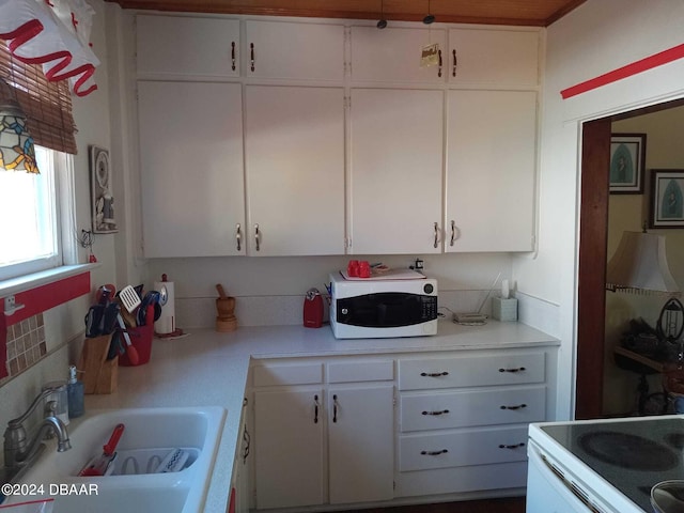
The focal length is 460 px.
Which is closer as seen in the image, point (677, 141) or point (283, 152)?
point (283, 152)

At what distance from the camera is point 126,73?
226 centimetres

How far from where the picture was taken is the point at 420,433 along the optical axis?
2.30 meters

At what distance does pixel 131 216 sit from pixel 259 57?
1028mm

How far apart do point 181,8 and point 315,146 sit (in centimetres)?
93

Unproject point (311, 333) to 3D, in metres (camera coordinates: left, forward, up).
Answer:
(0.16, 2.48, -0.42)

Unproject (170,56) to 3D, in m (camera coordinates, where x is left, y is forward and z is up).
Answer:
(0.85, 2.28, 0.99)

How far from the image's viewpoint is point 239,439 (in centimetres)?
145

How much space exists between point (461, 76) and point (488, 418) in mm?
1793

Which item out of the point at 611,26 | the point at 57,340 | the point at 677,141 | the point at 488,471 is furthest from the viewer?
the point at 677,141

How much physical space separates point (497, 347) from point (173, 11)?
2318 millimetres

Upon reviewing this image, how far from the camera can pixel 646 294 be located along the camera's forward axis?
2.89 metres

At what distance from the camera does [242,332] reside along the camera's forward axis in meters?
2.54

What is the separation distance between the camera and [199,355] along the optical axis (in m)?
2.15

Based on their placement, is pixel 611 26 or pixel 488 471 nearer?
pixel 611 26

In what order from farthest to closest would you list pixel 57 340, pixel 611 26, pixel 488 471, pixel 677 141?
1. pixel 677 141
2. pixel 488 471
3. pixel 611 26
4. pixel 57 340

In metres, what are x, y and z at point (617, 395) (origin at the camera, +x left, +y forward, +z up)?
(-1.74, 2.92, -0.88)

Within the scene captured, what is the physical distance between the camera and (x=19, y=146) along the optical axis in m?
1.16

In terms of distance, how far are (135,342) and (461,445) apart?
1642 mm

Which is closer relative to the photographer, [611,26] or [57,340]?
[57,340]

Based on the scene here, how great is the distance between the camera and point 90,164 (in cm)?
196

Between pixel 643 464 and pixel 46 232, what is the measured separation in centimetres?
204

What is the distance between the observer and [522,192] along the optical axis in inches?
100
